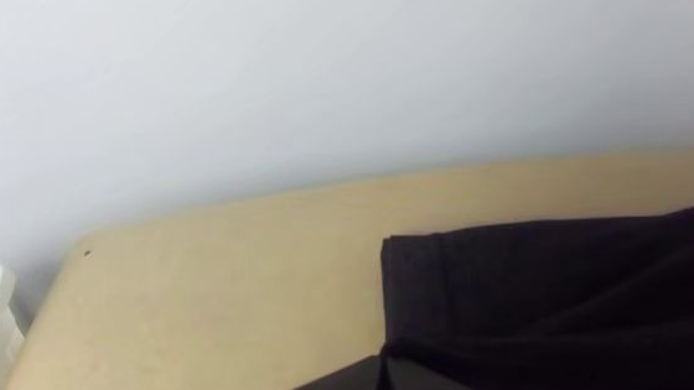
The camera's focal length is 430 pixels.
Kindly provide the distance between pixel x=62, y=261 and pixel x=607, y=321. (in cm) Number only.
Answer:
60.6
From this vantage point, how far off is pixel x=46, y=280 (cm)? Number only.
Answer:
50.6
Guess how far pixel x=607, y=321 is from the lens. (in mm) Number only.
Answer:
170
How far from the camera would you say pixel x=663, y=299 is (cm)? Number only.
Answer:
17.2
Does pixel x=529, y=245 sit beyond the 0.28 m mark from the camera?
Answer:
no
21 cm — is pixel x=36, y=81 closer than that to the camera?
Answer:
no
